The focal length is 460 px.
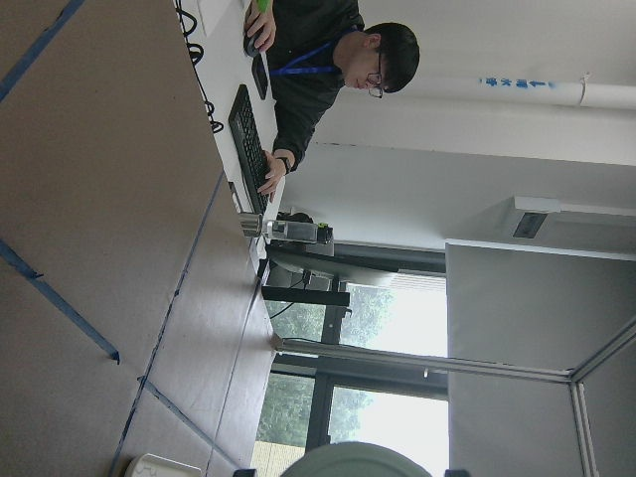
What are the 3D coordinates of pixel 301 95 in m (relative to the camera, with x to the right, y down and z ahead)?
(-0.058, -0.501, 1.592)

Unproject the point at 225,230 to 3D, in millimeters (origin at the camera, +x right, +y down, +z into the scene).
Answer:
(-181, -22, 897)

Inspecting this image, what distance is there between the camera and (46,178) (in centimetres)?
40.3

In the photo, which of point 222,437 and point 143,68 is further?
point 222,437

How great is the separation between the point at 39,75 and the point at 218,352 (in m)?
0.65

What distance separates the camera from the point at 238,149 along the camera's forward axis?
124.5cm

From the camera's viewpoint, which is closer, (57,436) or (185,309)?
(57,436)

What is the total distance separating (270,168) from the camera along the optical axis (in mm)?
1496

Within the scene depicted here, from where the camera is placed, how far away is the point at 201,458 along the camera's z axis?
877 mm

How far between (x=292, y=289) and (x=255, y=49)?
68.4cm

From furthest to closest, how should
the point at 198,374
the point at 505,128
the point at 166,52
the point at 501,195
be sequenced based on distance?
the point at 501,195 → the point at 505,128 → the point at 198,374 → the point at 166,52

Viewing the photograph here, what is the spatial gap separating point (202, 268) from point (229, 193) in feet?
0.57

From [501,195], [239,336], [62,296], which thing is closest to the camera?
[62,296]

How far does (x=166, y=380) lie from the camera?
68.8cm

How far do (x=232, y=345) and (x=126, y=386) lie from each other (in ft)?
1.46

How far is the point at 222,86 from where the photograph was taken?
1.09 m

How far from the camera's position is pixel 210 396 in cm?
89.7

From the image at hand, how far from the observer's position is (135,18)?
51.8 centimetres

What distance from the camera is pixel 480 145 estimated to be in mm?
2485

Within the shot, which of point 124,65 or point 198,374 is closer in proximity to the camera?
point 124,65

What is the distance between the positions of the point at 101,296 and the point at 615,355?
125.4cm

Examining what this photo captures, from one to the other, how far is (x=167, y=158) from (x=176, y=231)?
0.359 ft

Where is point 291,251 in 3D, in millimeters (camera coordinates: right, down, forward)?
(-63, 25, 1088)
